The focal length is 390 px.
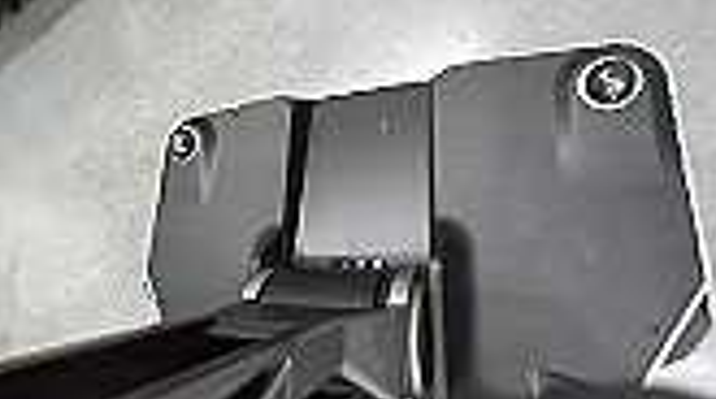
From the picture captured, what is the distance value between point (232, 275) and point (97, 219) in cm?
76.8

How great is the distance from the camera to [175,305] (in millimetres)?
538

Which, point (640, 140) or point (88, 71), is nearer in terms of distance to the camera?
point (640, 140)

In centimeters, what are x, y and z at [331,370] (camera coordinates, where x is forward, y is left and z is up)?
(24.0, 1.6, -10.5)

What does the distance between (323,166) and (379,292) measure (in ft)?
0.790

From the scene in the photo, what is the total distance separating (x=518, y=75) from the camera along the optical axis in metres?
0.426

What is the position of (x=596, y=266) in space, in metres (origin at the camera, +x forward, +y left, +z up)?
(0.363, -0.221, -0.063)

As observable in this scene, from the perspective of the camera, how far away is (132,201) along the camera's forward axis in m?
1.003

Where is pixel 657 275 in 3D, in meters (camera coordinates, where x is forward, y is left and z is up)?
(0.345, -0.265, -0.067)

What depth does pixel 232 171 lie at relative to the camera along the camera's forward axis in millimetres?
550

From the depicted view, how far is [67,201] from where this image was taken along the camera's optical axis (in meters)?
1.103

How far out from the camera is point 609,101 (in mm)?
378

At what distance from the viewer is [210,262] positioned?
0.530 m

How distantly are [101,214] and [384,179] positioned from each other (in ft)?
2.993

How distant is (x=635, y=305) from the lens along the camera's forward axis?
0.345m

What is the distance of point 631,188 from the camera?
366 millimetres

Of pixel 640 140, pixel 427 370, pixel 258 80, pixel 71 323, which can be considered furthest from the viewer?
pixel 71 323

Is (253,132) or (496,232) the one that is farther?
(253,132)

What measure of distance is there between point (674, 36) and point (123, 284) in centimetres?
124.5

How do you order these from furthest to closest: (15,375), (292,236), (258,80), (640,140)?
1. (258,80)
2. (292,236)
3. (640,140)
4. (15,375)

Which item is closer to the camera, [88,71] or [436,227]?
[436,227]

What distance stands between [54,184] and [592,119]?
1297 mm

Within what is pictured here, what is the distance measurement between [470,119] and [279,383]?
1.136 ft
